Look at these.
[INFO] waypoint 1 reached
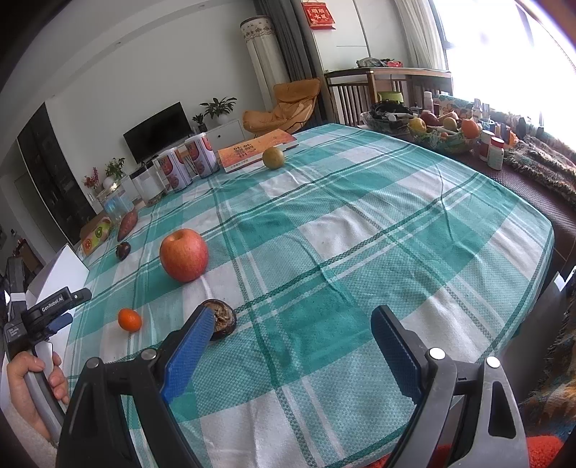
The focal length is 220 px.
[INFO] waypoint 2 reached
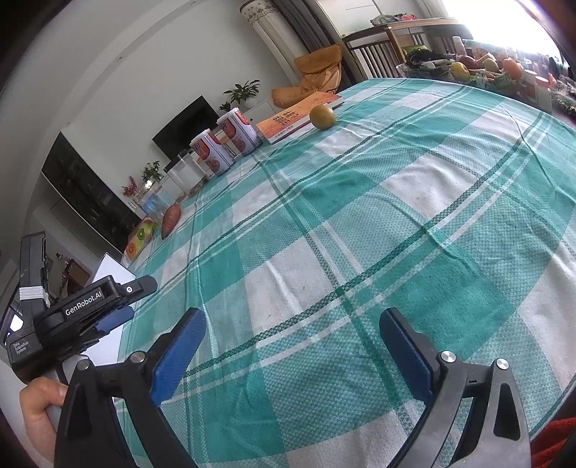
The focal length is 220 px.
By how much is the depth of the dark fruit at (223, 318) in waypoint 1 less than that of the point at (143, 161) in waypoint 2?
2201 millimetres.

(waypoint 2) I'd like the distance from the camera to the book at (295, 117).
452 millimetres.

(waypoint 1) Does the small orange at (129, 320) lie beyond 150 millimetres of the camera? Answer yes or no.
Yes.

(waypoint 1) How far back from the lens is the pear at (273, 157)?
442 millimetres.

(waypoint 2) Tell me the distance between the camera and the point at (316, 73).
1716 millimetres.

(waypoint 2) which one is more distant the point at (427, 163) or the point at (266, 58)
The point at (266, 58).

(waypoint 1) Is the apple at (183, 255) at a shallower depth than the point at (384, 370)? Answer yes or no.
No.

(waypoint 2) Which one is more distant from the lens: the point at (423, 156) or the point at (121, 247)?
The point at (121, 247).

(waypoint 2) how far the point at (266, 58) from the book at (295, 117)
2667 millimetres.

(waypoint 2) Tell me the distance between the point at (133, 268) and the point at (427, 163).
683 millimetres.

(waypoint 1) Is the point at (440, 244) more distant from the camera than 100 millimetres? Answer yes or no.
Yes.

